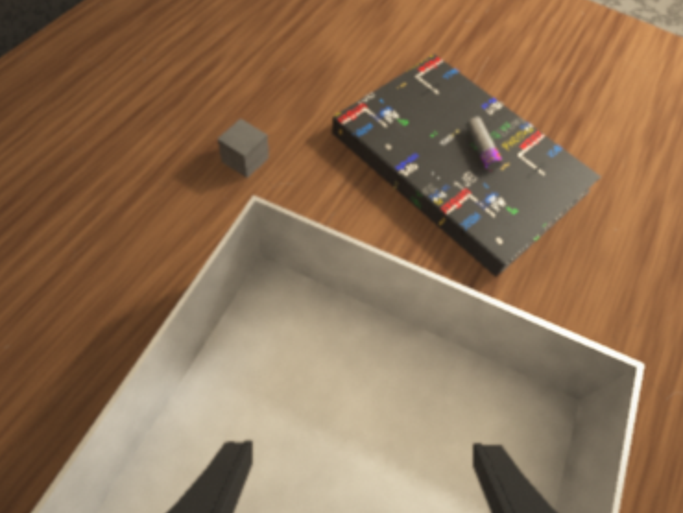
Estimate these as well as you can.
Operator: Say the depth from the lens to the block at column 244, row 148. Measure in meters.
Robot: From the viewpoint of this photo, the block at column 244, row 148 is 0.446 m away.
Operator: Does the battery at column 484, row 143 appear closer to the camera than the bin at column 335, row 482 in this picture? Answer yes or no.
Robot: No.
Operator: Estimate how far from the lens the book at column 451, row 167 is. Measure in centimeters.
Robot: The z-distance from the camera to the book at column 451, row 167 is 46.4 cm.
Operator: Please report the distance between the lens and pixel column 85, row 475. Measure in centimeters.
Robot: The estimated depth of pixel column 85, row 475 from the camera is 29.1 cm.
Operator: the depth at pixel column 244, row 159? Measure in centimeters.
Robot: The estimated depth of pixel column 244, row 159 from the camera is 44.7 cm.
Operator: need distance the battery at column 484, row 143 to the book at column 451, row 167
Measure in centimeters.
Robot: The actual distance between the battery at column 484, row 143 and the book at column 451, row 167 is close to 3.5 cm.
